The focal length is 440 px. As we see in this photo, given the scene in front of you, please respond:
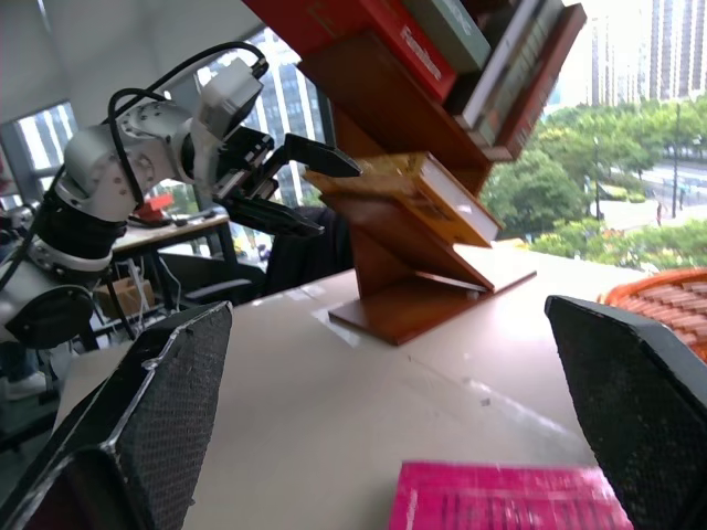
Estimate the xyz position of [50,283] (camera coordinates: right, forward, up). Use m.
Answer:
(-0.257, 0.370, -0.016)

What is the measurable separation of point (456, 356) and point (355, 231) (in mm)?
236

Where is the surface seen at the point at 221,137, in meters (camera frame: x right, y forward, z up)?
(-0.096, 0.330, 0.097)

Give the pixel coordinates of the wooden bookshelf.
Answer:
(420, 292)

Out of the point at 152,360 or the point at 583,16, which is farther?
the point at 583,16

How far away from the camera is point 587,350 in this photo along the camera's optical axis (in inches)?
3.35

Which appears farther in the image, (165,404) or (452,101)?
(452,101)

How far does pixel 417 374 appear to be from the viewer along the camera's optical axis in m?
0.43

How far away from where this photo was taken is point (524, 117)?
0.43 meters

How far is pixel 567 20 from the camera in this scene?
42.9cm

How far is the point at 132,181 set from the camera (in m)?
0.36

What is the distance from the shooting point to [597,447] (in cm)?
8.2

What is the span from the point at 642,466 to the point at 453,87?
43.6 centimetres

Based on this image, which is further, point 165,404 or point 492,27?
point 492,27

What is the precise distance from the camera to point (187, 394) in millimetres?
75

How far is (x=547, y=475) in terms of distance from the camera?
0.23m

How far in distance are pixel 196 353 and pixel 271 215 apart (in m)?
0.29

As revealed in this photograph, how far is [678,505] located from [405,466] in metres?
0.21

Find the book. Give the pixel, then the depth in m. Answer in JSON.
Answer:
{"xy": [414, 188], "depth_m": 0.392}
